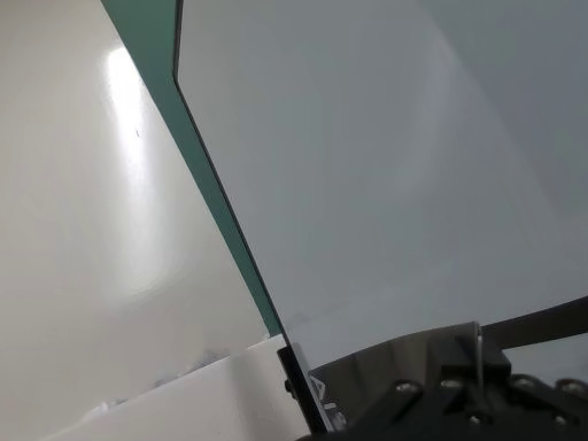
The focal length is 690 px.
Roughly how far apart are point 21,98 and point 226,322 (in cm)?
66.6

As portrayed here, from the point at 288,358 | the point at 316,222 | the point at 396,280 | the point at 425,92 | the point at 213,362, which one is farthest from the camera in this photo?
the point at 213,362

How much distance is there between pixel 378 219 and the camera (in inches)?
19.38

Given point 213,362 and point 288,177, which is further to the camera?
point 213,362

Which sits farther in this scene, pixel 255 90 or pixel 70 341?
pixel 70 341

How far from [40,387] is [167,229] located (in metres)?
0.364

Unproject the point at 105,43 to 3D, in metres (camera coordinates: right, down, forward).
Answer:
(-0.418, -0.392, 1.558)

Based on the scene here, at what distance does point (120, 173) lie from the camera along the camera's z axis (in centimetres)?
139.1

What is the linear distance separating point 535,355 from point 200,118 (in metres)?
0.622

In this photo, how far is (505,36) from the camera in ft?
0.994

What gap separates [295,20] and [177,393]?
706 mm

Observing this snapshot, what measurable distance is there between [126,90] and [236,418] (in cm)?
78.7

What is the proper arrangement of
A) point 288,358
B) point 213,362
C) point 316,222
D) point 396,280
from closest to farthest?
point 396,280
point 316,222
point 288,358
point 213,362

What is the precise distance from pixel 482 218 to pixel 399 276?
0.136 m

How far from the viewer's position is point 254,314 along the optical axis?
1258 mm

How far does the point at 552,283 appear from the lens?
0.332 metres

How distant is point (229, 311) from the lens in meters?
1.253

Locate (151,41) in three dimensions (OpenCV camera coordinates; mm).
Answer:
(-325, -406, 1599)

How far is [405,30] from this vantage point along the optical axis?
14.75 inches

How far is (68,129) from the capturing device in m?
1.435

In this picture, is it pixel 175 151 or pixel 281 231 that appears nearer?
pixel 281 231

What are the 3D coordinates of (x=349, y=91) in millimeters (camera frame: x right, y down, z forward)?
(37, -85, 464)

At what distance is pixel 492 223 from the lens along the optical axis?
361 mm
